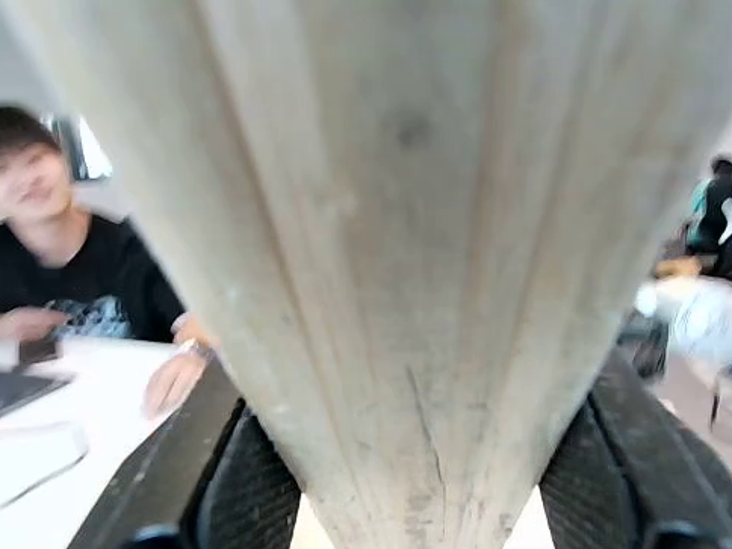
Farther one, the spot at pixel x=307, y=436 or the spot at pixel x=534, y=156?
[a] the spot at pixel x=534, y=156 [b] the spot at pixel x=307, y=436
b
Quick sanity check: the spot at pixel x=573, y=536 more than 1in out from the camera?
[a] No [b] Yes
b
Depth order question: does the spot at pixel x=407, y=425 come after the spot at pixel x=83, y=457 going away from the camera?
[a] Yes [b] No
b
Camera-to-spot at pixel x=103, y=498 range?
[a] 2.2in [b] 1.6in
a
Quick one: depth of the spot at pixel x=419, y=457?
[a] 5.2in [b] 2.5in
b
